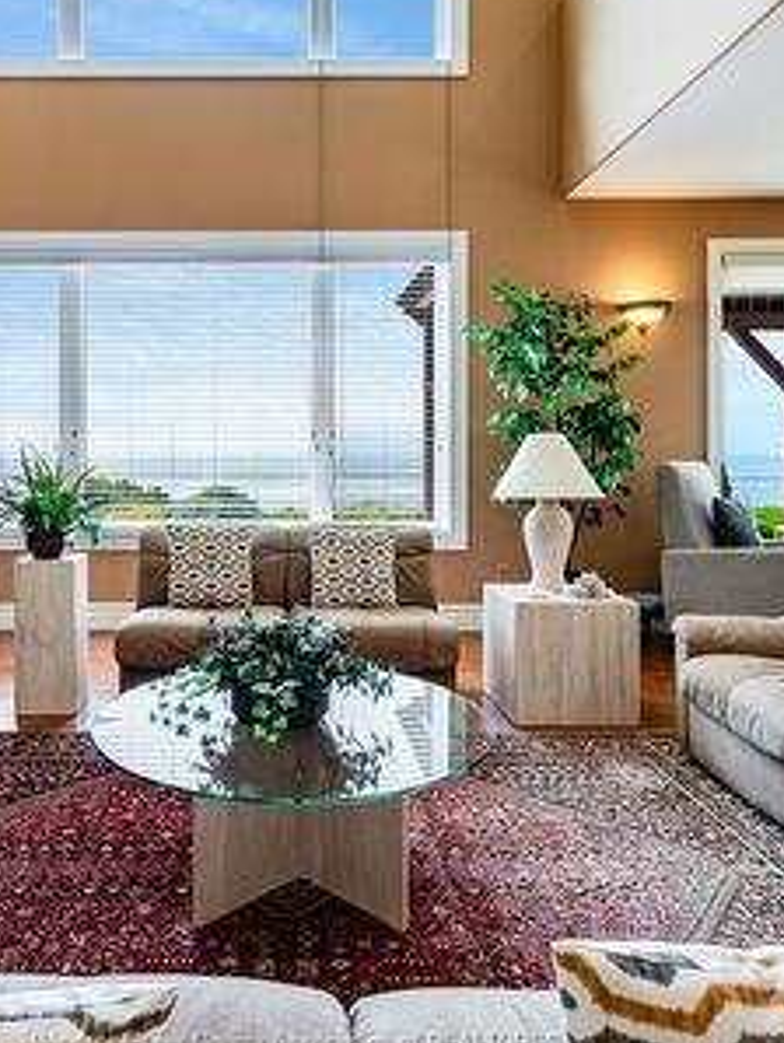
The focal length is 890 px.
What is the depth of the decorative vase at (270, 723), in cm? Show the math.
Opposite edges: (230, 702), (327, 706)
True span ≈ 26.6 cm
Apparent span = √((327 − 230)² + (706 − 702)²) = 97 px
Depth = focal length × true span ÷ apparent span = 890 × 26.6 ÷ 97 = 244.1 cm
